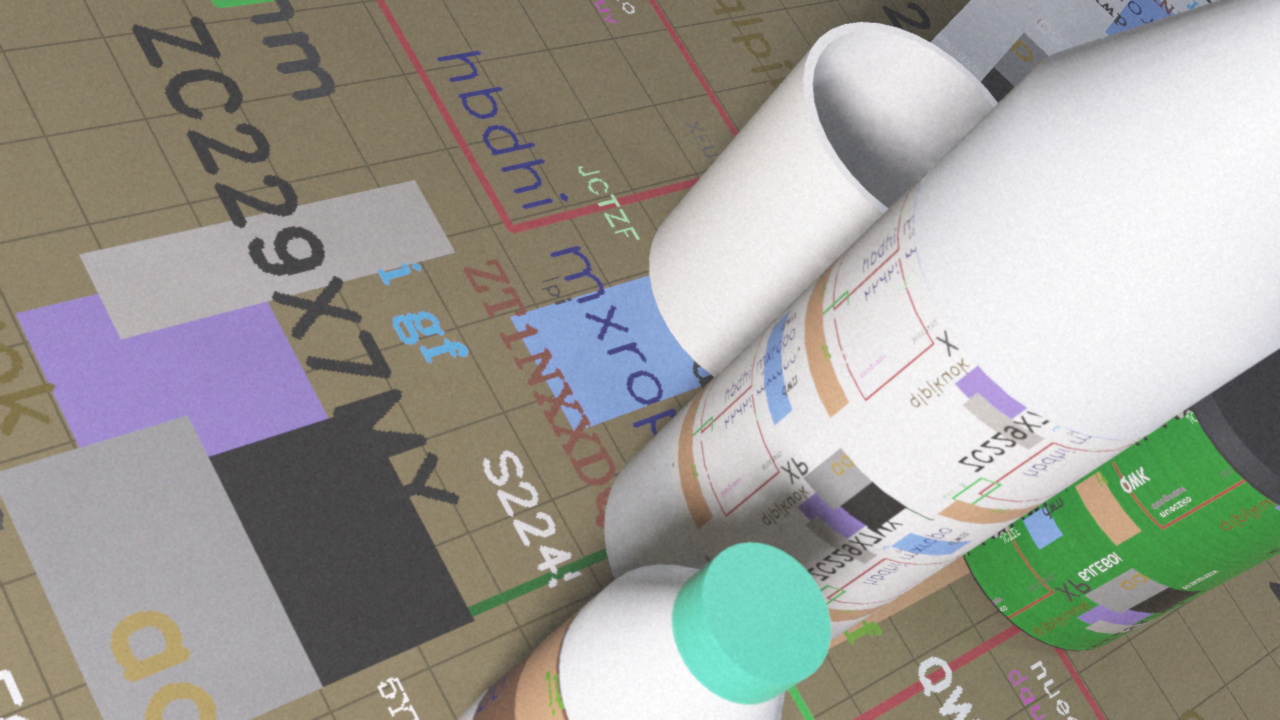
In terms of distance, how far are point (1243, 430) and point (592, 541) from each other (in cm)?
17.8

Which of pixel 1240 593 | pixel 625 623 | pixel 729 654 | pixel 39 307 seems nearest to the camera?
pixel 729 654

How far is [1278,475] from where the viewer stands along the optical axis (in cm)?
43.0

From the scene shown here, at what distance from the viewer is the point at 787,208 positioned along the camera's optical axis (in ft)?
1.487

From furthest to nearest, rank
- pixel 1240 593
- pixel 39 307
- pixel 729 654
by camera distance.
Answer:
1. pixel 1240 593
2. pixel 39 307
3. pixel 729 654

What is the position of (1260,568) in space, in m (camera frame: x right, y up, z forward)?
(0.223, -0.075, 0.581)

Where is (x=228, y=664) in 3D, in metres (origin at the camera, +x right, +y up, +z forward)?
(-0.098, -0.073, 0.386)

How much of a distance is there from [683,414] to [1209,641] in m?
0.229

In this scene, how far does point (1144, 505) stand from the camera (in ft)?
1.487

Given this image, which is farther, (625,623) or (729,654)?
(625,623)

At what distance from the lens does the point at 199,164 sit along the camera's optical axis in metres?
0.453

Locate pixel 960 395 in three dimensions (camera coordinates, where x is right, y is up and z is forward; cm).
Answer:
(6.7, -0.7, 34.1)

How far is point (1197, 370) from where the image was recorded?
1.046ft

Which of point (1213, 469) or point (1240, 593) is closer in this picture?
point (1213, 469)

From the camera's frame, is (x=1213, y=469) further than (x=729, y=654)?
Yes

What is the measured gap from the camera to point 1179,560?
0.460 meters

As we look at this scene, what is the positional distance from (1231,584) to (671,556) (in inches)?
9.74

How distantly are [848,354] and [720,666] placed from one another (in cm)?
8.1

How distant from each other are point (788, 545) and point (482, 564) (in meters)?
0.087

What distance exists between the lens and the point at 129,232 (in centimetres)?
43.2

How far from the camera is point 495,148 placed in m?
0.508

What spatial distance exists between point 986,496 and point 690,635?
0.082m

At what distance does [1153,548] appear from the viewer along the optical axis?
18.09 inches
